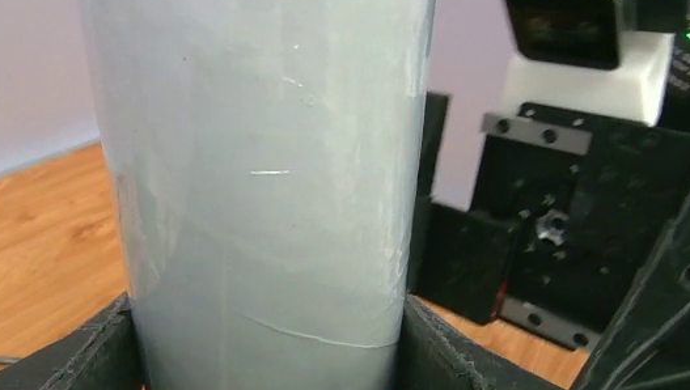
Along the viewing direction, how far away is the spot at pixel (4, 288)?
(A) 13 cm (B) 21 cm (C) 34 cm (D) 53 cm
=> D
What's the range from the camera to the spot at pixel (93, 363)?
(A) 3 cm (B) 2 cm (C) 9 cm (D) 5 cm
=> C
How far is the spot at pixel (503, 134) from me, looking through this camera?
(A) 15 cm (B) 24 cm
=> B
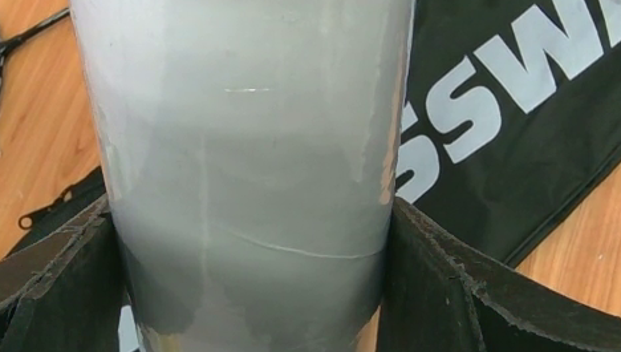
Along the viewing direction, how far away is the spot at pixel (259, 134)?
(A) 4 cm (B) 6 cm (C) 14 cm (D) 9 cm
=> D
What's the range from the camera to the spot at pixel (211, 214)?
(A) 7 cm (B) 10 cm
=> B
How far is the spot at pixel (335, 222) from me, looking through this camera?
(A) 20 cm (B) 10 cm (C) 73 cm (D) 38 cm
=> B
